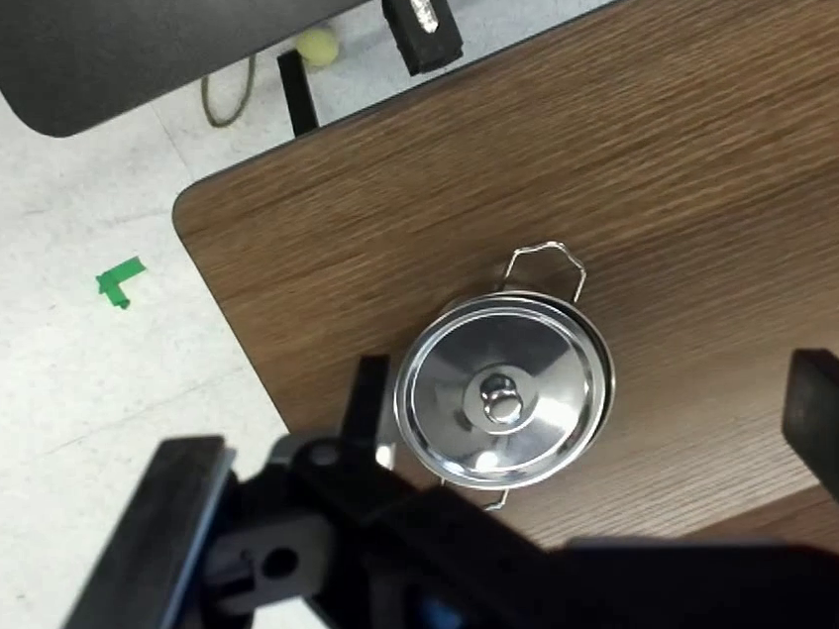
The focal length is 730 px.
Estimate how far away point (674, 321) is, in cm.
37.4
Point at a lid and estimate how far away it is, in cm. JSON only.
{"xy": [503, 383], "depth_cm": 35.2}
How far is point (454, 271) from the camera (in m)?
0.358
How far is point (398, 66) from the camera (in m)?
1.018
